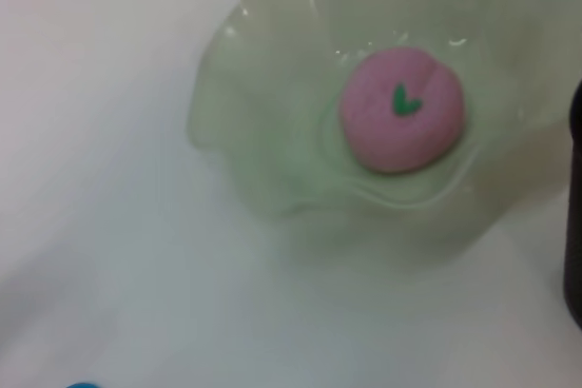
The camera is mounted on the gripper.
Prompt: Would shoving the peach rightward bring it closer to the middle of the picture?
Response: No.

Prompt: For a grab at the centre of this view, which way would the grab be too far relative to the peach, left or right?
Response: Left.

